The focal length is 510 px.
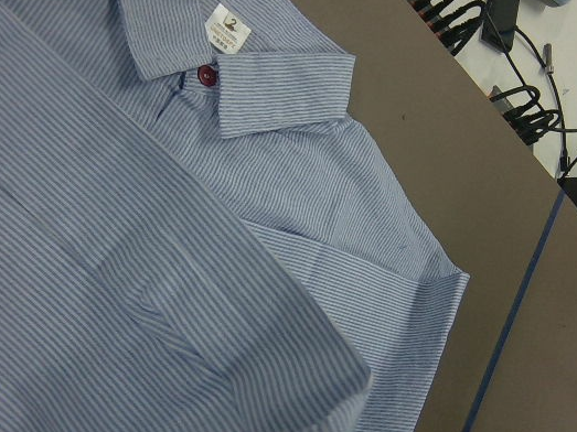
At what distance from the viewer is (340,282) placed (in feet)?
1.189

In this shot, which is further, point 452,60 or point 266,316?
point 452,60

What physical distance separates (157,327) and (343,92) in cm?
20.6

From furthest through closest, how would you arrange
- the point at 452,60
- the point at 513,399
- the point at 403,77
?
the point at 513,399 > the point at 452,60 > the point at 403,77

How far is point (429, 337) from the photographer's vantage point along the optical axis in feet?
1.258

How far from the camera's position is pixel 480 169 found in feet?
1.509

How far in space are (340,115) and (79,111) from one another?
0.172 m

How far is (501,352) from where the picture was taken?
1.565 feet

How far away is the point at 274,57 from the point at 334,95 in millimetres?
49

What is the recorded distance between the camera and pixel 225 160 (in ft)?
1.063

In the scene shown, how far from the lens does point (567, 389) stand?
21.22 inches

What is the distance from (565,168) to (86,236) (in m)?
0.674

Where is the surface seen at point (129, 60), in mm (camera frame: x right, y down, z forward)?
(-89, -87, 291)

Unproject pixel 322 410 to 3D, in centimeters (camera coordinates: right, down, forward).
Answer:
(1.3, 7.4, 19.4)

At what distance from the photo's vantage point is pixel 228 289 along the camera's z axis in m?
0.233

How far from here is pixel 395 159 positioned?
1.328 ft

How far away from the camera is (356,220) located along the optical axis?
0.384 m

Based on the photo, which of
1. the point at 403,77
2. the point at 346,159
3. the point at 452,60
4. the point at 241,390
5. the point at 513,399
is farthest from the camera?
the point at 513,399

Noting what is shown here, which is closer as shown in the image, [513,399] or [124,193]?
[124,193]

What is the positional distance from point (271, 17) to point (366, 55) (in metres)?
0.086

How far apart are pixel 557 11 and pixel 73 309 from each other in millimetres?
733

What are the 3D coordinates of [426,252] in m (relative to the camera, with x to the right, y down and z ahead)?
(0.113, 0.030, 0.419)
